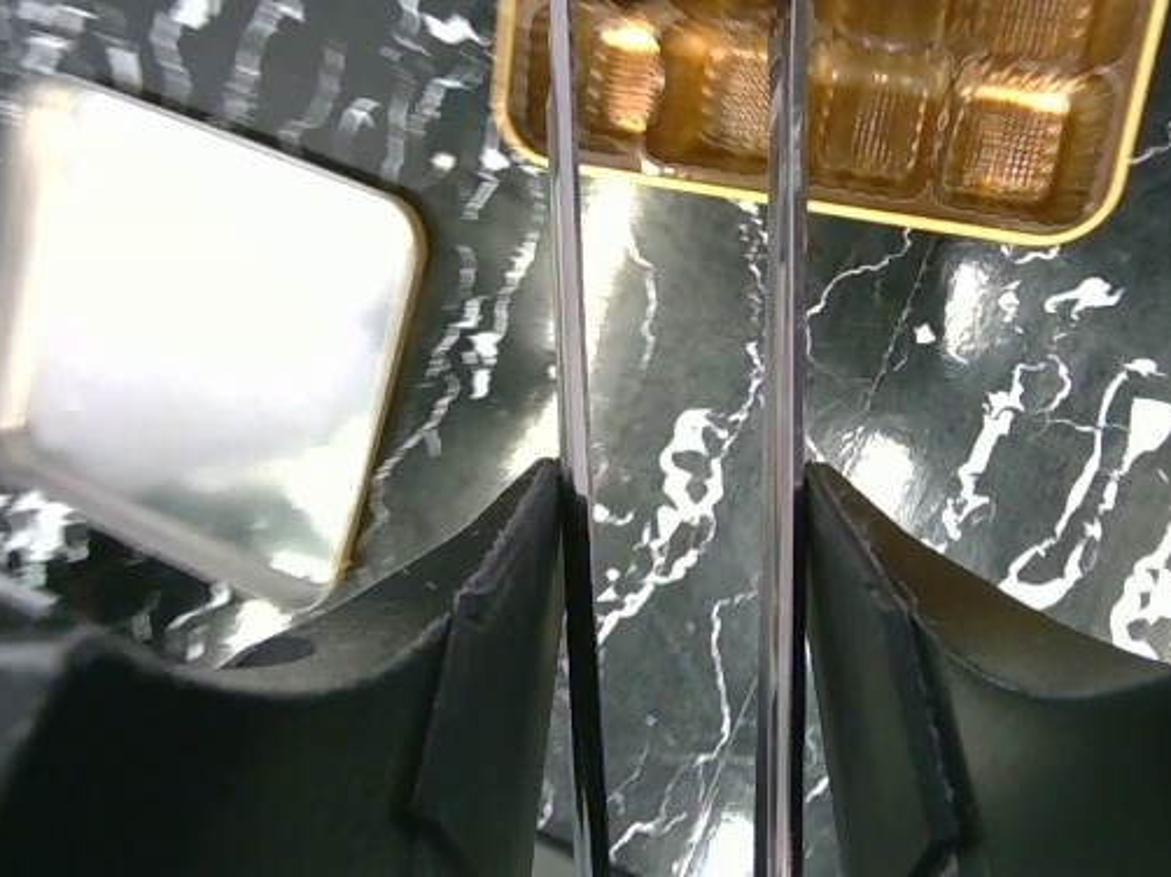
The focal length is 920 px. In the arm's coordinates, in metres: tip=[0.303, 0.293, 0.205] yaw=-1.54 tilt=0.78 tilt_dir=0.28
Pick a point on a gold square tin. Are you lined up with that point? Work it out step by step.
Gold square tin: pixel (992, 3)
Spot straight below the gripper: (815, 358)
Gap right in the picture ≈ 0.058 m
Gap up in the picture ≈ 0.115 m
Picture right, in the arm's axes = (cos(yaw), sin(yaw)) = (cos(-1.54), sin(-1.54)) = (0.031, -1.000)
Picture up, in the arm's axes = (-sin(yaw), cos(yaw)) = (1.000, 0.031)
Move = gap right × picture right + gap up × picture up = 0.058 × (0.031, -1.000) + 0.115 × (1.000, 0.031) = (0.117, -0.054) m
New position = tip + move = (0.303, 0.293) + (0.117, -0.054) = (0.420, 0.239) m
Distance to move = √(0.117² + (-0.054)²) = 0.129 m
Lined up (within 0.02 m)? 0.129 ≥ 0.02, so no
